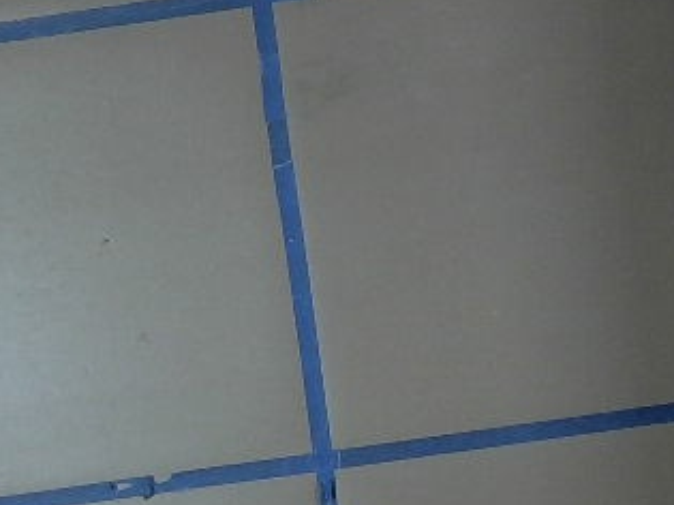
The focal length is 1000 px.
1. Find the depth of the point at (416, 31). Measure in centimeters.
~49.3 cm
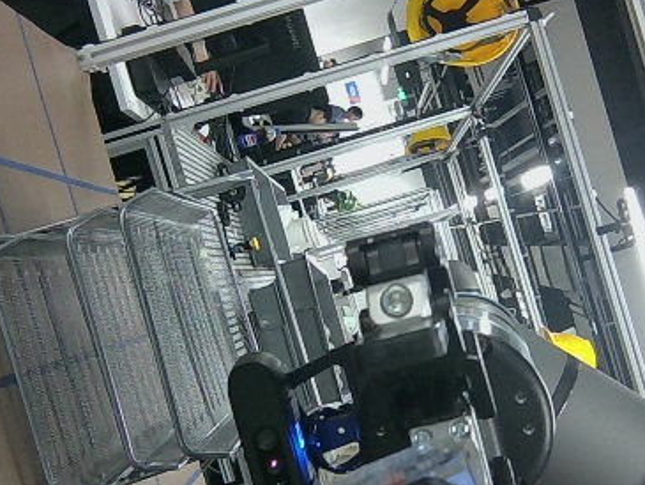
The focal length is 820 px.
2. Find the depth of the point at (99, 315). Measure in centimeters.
~86.7 cm
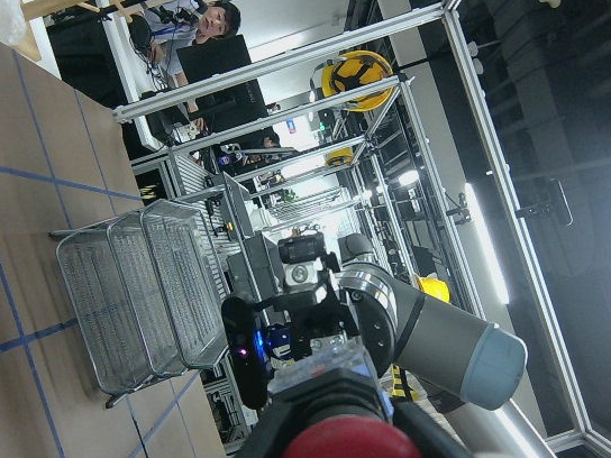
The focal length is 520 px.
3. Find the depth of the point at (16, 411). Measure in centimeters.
~59.9 cm
